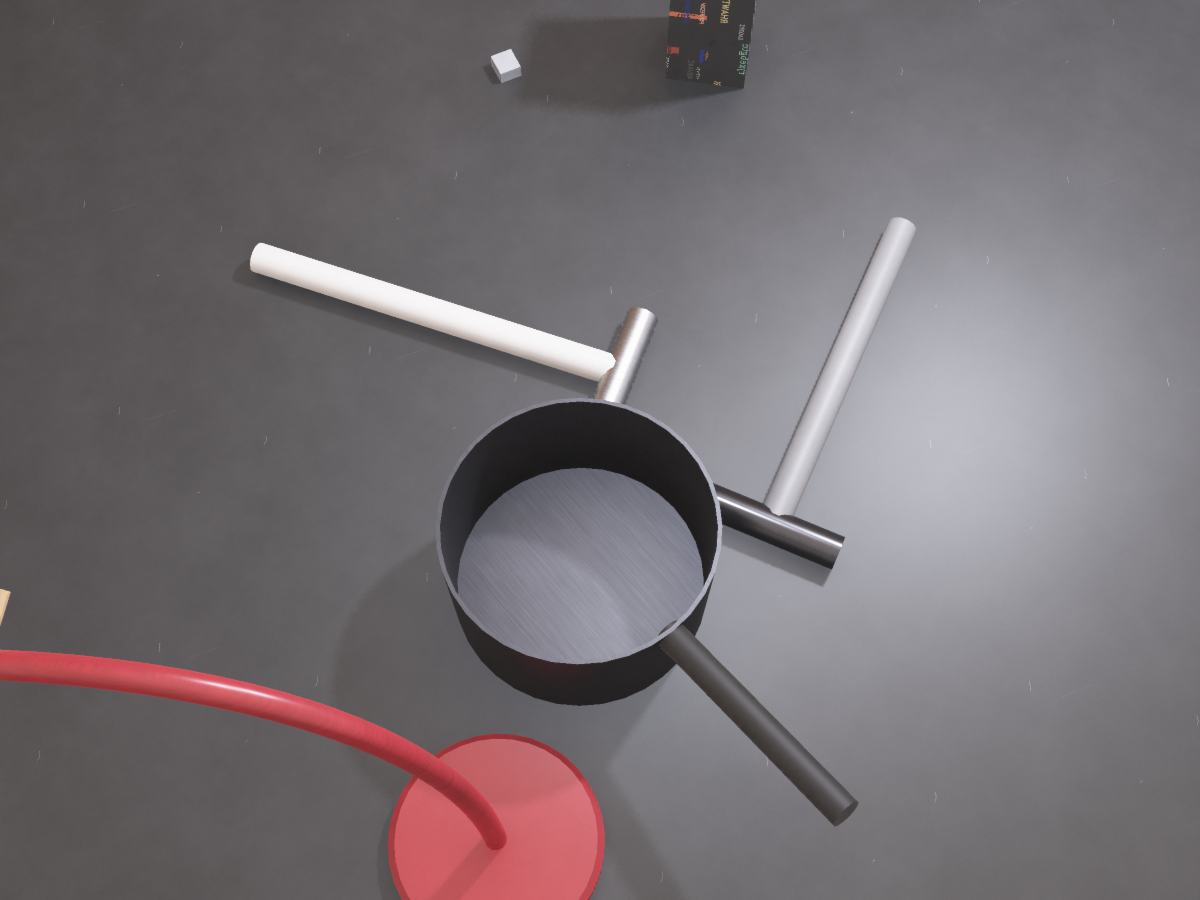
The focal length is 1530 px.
**Which is the closer of the two, the surface at (732, 602) or the block at (506, 66)?**
The surface at (732, 602).

**distance the surface at (561, 850) and the pot at (598, 567)**
About 0.22 m.

**How far from the hammer at (821, 418) is the block at (506, 66)?**
About 0.44 m.

**what is distance of the hammer at (821, 418) to the camera**
About 1.20 m.

**Give the depth of the pot at (598, 567) relative to the camera.**
About 1.18 m.

**What's the range from the camera to the surface at (759, 202)?**
About 1.32 m.

